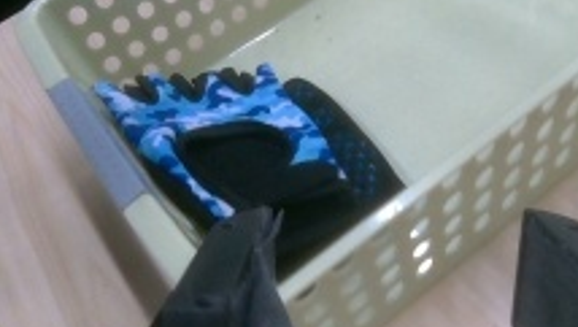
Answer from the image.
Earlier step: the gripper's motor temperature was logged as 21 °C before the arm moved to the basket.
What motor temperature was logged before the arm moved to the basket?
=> The logged motor temperature was 21 °C.
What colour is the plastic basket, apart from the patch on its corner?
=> The basket is a pale green colour.
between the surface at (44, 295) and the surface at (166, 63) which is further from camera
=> The surface at (166, 63).
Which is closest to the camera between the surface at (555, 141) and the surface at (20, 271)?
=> The surface at (555, 141).
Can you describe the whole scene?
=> A plastic basket with perforated sides sits on a light, wood-like surface. Inside it, near one corner, are what look like fingerless gloves with a blue camouflage pattern and black parts. Two dark gripper fingers reach in from the bottom of the view.
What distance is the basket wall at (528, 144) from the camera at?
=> Approx. 8.0 inches.
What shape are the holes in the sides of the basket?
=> The holes are round.
